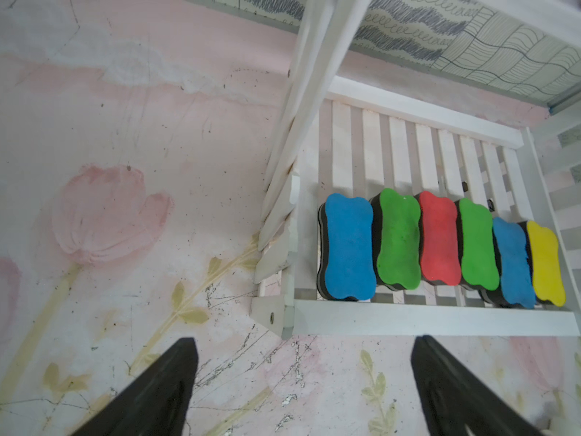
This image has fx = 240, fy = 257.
<question>Is the gap between the camera and the blue eraser near (x=348, y=247) smaller than 8cm?</question>
<answer>Nope</answer>
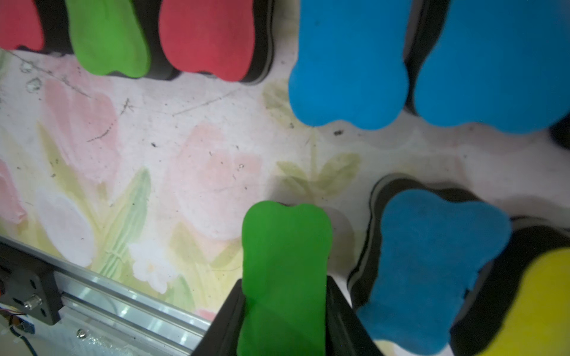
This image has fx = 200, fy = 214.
<question>Is the gap between the camera and point (x=309, y=33) smaller than 10cm?</question>
<answer>Yep</answer>
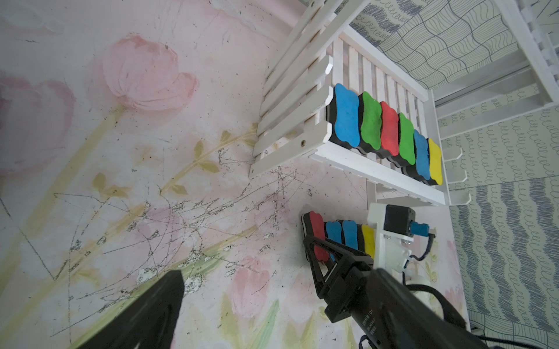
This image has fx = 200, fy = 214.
<question>Is the gap between the camera and the yellow eraser near (x=367, y=242) smaller than 66cm?</question>
<answer>Yep</answer>
